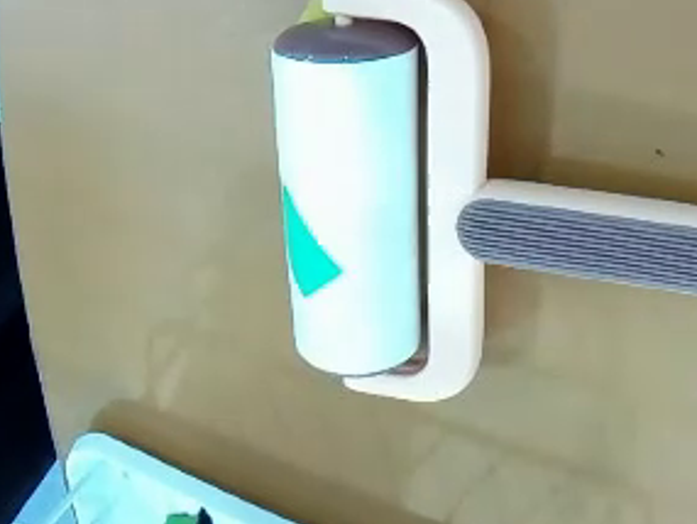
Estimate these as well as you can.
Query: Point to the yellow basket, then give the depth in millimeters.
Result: This photo doesn't show any yellow basket.
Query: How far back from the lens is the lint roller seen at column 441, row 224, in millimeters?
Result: Close to 244 millimeters.
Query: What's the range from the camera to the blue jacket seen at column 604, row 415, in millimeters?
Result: I don't see any blue jacket in this image.
